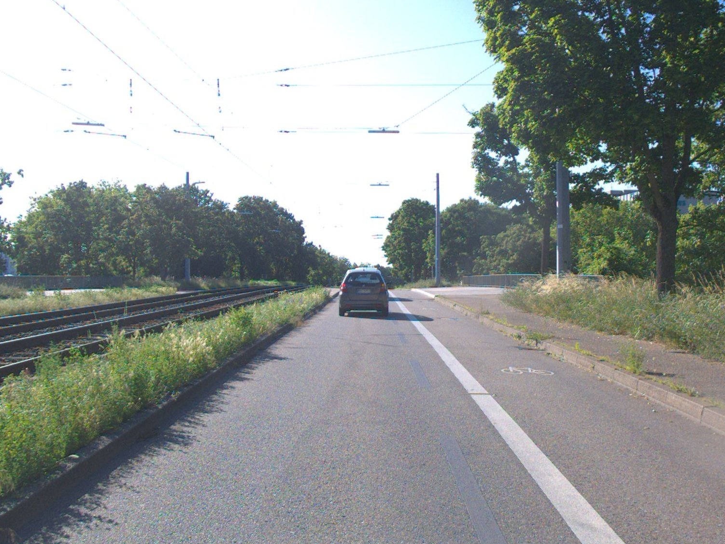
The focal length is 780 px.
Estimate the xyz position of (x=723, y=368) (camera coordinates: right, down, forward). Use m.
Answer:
(4.97, 1.27, 10.56)

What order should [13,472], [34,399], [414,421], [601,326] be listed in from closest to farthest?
[13,472]
[34,399]
[414,421]
[601,326]

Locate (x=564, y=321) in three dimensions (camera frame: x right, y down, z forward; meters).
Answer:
(5.46, 1.28, 20.93)

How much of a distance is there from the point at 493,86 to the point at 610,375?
28.1ft

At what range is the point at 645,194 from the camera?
1717 cm

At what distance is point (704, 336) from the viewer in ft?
39.0

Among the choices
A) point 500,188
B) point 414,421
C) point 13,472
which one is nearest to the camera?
point 13,472

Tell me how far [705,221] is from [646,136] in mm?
10204

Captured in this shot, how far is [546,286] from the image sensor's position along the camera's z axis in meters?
23.9

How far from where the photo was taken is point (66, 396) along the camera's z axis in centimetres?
681

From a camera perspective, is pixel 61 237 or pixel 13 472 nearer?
pixel 13 472

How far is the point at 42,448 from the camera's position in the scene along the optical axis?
5.38 meters

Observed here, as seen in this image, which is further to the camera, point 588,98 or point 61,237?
point 61,237

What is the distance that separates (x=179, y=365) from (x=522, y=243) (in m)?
61.1

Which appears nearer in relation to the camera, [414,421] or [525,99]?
[414,421]

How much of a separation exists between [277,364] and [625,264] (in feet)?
87.9

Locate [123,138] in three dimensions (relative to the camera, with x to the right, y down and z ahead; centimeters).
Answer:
(-840, -448, 2775)

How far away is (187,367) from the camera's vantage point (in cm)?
931

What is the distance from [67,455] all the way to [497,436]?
368 centimetres

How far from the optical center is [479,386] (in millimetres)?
10249

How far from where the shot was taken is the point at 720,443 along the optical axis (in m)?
7.11

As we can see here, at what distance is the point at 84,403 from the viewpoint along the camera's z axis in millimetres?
6719

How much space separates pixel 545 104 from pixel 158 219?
182 feet
